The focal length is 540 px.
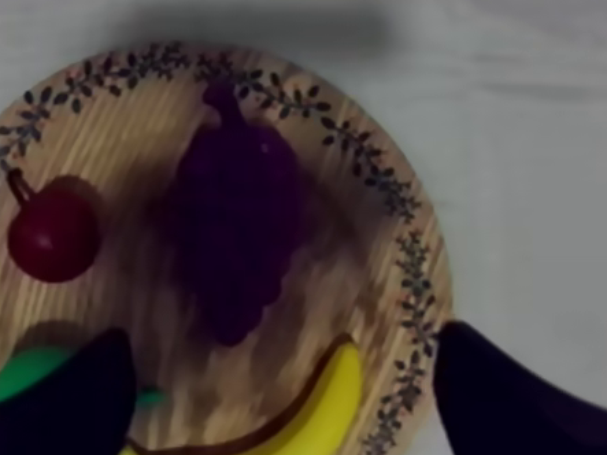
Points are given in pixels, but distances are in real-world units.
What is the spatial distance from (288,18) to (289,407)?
22.4 centimetres

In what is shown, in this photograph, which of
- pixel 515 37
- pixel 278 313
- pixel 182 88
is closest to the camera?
pixel 182 88

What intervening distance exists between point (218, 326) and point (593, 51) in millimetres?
322

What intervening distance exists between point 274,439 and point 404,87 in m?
0.22

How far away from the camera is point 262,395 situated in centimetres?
29.5

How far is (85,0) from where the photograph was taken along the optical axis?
26.2 centimetres

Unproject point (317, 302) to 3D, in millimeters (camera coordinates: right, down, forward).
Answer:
(8, 42, 299)

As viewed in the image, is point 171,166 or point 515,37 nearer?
point 171,166

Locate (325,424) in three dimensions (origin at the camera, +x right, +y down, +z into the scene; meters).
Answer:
(0.012, 0.106, 0.273)

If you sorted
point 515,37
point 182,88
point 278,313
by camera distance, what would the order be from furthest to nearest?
1. point 515,37
2. point 278,313
3. point 182,88

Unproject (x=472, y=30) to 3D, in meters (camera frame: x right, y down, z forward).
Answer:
(0.108, -0.126, 0.313)

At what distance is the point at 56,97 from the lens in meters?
0.26

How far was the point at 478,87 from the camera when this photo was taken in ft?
1.04

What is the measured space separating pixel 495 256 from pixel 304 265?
125mm

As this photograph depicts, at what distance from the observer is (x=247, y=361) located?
0.29 m

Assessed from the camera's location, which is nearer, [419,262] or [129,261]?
[129,261]

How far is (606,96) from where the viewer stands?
1.116 feet

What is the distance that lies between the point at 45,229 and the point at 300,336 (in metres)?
0.15

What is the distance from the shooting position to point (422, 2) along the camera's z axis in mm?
305

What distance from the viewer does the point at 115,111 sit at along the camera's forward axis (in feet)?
0.88

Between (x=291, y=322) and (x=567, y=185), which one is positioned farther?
(x=567, y=185)

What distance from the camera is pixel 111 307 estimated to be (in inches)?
10.78

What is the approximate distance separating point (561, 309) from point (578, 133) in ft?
0.41
